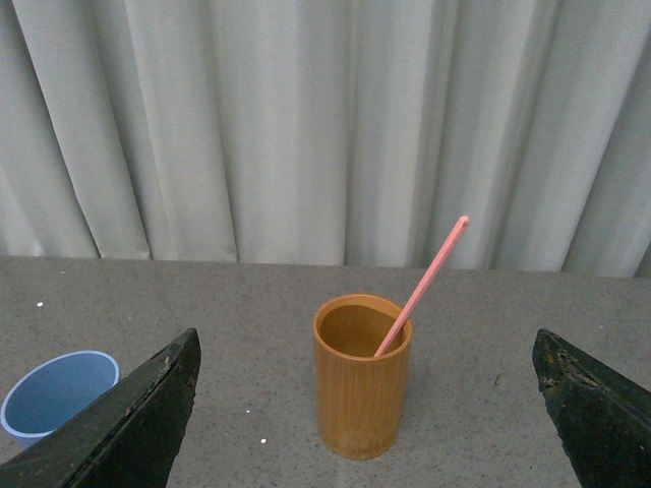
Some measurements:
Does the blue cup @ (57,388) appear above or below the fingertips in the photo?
Below.
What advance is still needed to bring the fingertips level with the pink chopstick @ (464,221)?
~17.8 cm.
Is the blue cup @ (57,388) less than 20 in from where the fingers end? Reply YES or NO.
YES.
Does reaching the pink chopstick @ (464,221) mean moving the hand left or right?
Right.
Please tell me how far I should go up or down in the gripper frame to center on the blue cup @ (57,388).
Down: 19.5 cm.
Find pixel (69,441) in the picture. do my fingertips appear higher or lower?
Higher.
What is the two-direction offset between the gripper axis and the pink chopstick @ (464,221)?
Right: 8.8 cm; down: 5.5 cm.
